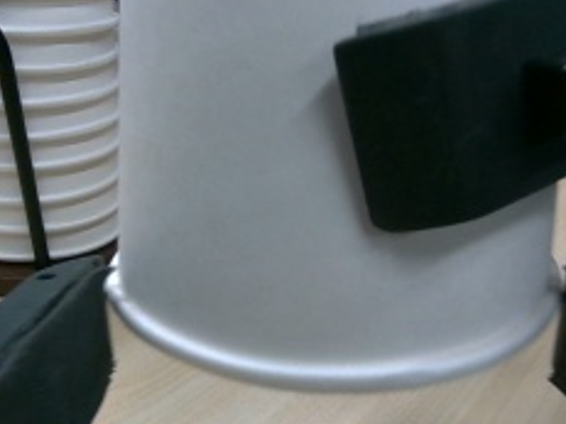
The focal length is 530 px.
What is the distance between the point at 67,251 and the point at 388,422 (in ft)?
0.536

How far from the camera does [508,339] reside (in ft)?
0.302

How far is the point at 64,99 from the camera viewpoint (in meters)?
0.221

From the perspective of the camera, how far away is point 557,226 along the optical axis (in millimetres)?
349

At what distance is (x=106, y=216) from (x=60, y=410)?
0.195m

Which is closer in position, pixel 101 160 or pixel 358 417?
pixel 358 417

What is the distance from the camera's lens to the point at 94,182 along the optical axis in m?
0.248

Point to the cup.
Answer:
[309, 170]

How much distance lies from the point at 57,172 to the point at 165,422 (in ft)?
0.383

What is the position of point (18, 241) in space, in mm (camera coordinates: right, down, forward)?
(-120, 14, 241)

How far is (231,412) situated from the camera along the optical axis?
0.652 feet

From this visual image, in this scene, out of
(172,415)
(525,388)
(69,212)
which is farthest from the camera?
(69,212)

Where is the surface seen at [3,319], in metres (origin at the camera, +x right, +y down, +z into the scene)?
(-0.038, 0.015, 0.073)

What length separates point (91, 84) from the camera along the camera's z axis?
23.1 centimetres

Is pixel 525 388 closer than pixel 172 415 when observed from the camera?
No

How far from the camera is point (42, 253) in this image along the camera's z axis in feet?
0.795

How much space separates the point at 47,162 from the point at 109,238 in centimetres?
5.3

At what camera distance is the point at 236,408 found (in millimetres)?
201
